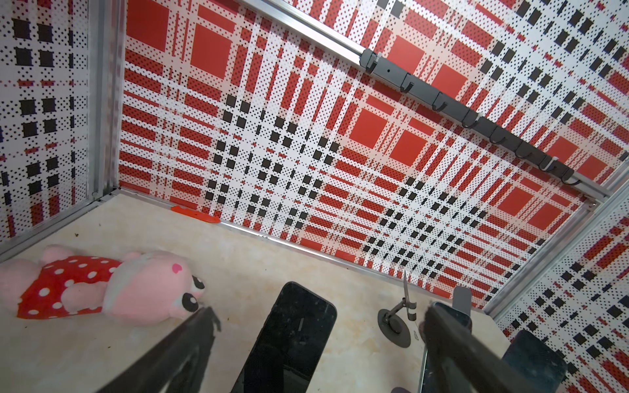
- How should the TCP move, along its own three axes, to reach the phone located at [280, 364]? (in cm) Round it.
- 4 cm to the left, 17 cm down, 8 cm forward
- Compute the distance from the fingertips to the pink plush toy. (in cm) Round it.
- 29 cm
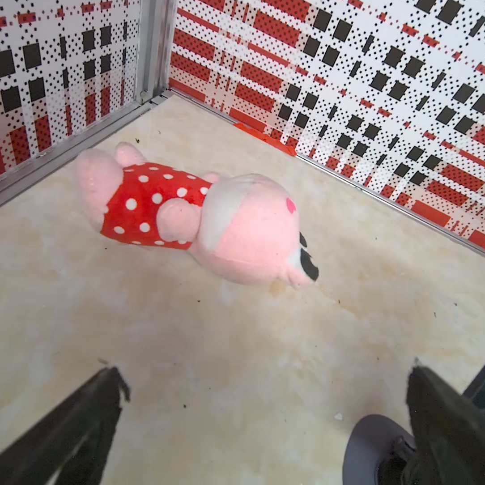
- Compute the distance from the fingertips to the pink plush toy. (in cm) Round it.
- 15 cm
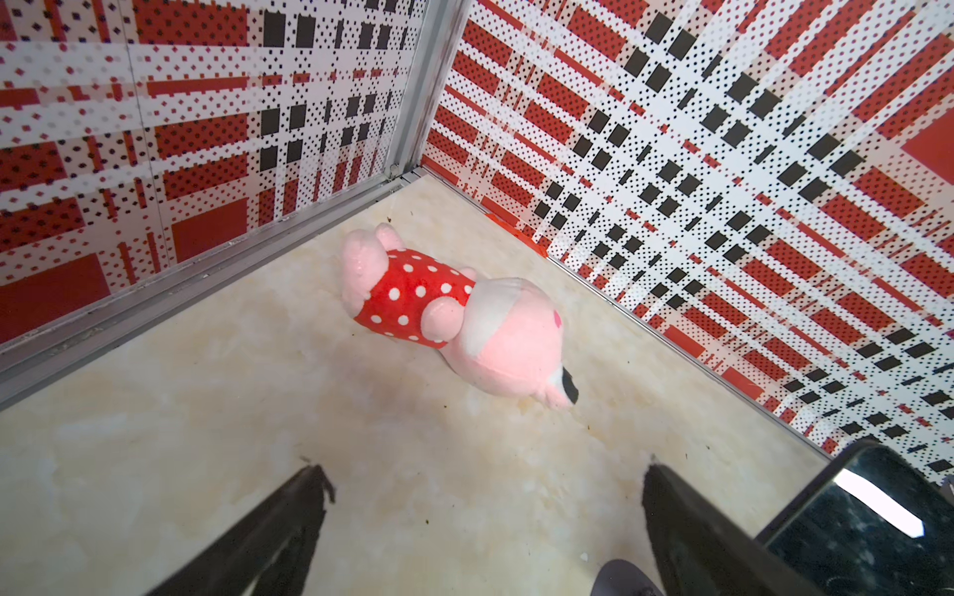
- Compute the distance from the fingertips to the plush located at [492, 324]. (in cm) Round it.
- 15 cm
